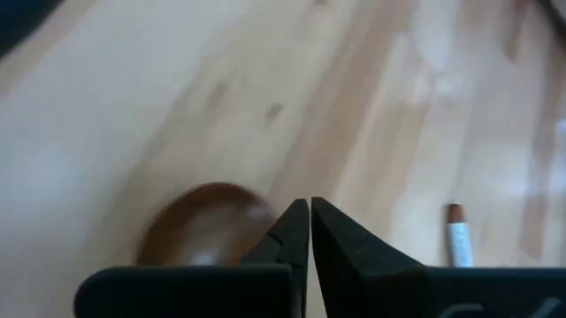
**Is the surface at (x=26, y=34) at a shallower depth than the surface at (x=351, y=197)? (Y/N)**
Y

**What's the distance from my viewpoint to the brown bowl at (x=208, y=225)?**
Approximately 0.115 m.

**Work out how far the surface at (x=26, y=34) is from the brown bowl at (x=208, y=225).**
~0.089 m

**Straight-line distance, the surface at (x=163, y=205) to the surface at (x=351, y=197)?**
They're about 0.092 m apart.

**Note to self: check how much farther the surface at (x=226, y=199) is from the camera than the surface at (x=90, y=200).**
0.023 m more distance.

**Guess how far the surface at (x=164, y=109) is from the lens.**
About 0.111 m from the camera.

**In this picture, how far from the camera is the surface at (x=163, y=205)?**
Depth: 0.108 m.

